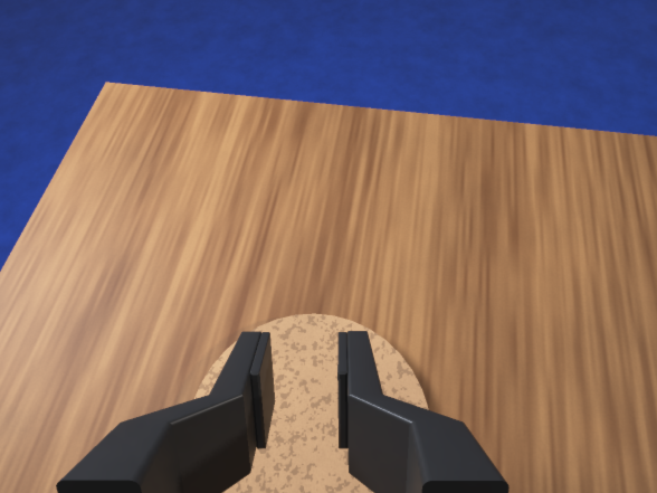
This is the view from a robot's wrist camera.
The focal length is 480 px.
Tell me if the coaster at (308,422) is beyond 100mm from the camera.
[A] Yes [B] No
A
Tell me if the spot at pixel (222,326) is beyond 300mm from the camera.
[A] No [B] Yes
A
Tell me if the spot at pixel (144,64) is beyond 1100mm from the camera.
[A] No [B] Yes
B
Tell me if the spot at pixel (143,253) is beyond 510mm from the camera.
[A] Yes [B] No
B
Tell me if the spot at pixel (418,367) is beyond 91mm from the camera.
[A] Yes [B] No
A
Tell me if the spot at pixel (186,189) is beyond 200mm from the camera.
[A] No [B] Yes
B
